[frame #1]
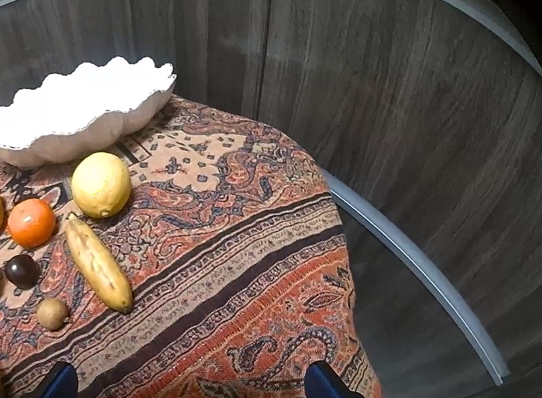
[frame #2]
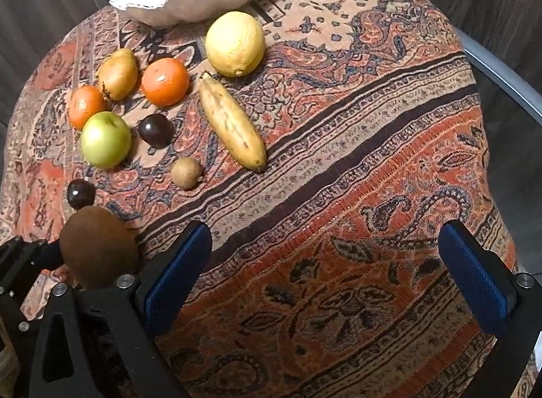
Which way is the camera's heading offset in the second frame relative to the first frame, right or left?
Left.
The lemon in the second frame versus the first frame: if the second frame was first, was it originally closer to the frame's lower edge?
No.
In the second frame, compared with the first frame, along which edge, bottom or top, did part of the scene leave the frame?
Top.
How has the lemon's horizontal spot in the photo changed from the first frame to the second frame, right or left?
Right.
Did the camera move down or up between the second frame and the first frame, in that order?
Up.
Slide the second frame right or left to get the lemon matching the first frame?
Left.
